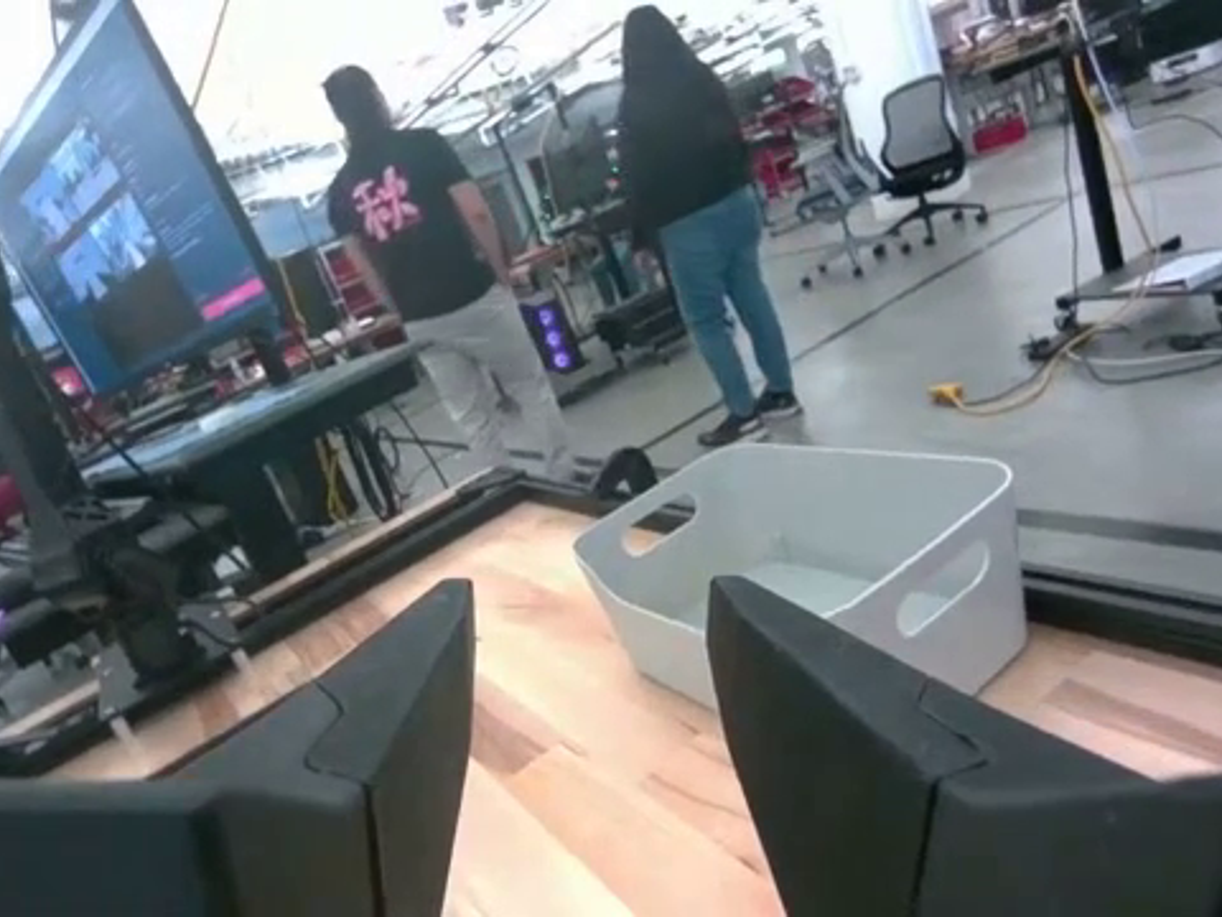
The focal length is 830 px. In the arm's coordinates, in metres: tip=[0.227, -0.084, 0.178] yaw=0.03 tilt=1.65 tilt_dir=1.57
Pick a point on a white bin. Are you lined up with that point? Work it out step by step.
White bin: pixel (874, 533)
Where the gripper would land if lowered vertically: below the image
Gap right in the image ≈ 0.136 m
Gap up in the image ≈ 0.310 m
Image right, in the arm's axes = (cos(yaw), sin(yaw)) = (cos(0.03), sin(0.03)) = (1.000, 0.030)
Image up, in the arm's axes = (-sin(yaw), cos(yaw)) = (-0.030, 1.000)
Move = gap right * image right + gap up * image up = 0.136 * (1.000, 0.030) + 0.310 * (-0.030, 1.000) = (0.127, 0.314) m
Goal = tip + move = (0.227, -0.084) + (0.127, 0.314) = (0.354, 0.230) m
Length of the move = sqrt(0.127^2 + 0.314^2) = 0.339 m
Lined up (within 0.02 m)? 0.339 >= 0.02, so no
